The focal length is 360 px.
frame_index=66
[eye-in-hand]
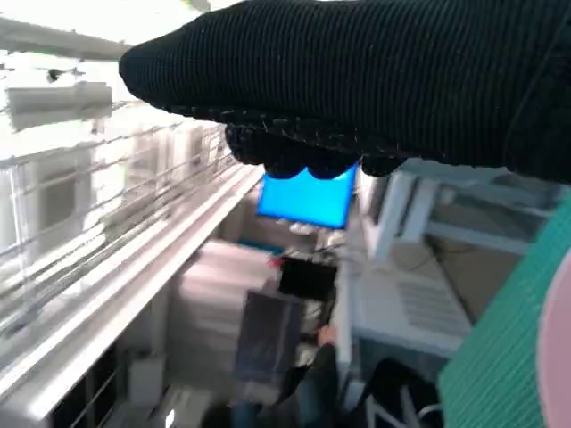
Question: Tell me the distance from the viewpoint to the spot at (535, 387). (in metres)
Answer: 0.328 meters

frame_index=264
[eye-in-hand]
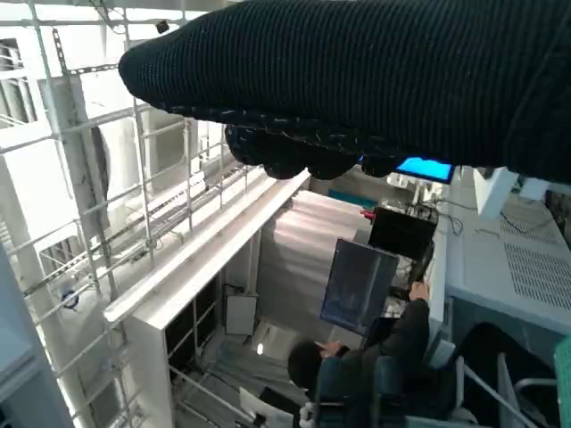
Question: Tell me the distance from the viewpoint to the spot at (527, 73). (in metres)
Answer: 0.052 meters

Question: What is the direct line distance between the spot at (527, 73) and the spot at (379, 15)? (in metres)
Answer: 0.025 meters

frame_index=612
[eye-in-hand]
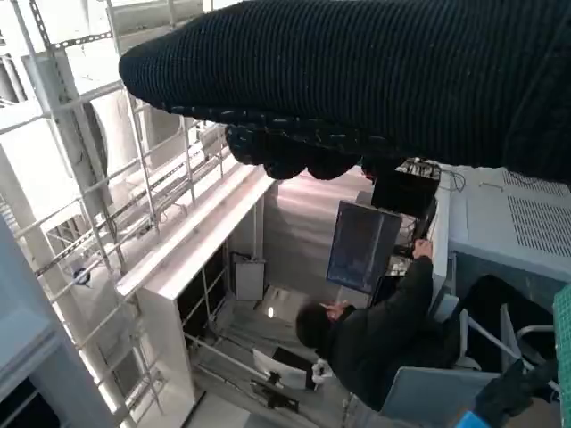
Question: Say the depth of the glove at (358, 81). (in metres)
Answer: 0.062 meters

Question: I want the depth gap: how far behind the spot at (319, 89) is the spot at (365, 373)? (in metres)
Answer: 1.162 meters

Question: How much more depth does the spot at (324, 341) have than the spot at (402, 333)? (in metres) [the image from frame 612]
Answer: 0.181 meters

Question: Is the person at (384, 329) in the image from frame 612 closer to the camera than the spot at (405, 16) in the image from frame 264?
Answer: nope

